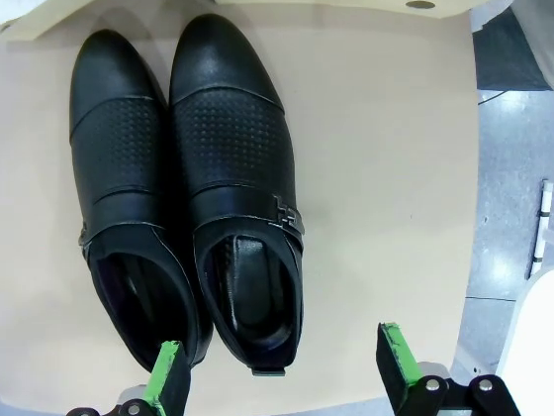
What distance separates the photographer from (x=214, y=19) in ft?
0.810

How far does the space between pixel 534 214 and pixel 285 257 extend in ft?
5.266

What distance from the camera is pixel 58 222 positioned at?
11.47 inches

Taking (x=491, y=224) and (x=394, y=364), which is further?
(x=491, y=224)

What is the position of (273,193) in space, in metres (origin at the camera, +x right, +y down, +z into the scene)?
(-0.002, -0.010, 0.239)

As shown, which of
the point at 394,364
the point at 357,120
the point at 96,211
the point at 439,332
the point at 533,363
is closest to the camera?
the point at 394,364

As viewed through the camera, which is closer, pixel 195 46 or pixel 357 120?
pixel 195 46

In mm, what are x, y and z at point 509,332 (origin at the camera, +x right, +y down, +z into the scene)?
(316, 165, 396)

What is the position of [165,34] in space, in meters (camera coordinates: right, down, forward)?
(-0.093, -0.147, 0.269)

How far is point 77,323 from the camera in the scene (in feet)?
1.025

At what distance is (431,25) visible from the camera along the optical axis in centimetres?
29.1

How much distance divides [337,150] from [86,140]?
204mm

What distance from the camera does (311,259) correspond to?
324 millimetres

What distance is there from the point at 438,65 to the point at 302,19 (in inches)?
5.32

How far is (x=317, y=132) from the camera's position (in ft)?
0.989

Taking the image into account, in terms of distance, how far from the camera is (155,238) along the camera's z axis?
0.694ft

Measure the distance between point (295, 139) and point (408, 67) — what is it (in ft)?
0.411

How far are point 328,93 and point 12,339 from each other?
1.376 ft

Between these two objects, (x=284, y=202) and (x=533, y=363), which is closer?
(x=284, y=202)

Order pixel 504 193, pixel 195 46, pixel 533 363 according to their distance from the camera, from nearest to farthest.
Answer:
pixel 195 46 → pixel 533 363 → pixel 504 193

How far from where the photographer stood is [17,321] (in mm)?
305

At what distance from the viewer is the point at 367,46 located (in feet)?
0.950

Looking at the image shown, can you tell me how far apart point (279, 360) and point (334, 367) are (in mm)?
144
